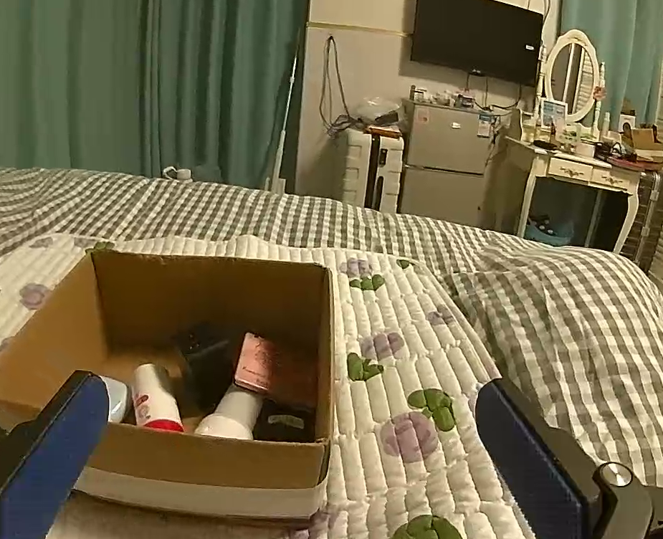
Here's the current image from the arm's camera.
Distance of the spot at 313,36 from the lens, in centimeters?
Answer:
Estimated at 197.7 cm.
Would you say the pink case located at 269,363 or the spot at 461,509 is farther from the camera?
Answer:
Farther: the pink case located at 269,363
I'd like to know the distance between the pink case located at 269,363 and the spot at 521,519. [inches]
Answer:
Best guess: 9.2 in.
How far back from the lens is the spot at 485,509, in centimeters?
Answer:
Around 21.4 cm.
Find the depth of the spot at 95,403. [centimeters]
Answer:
Around 9.3 cm.
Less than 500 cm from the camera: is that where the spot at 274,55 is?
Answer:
Yes.
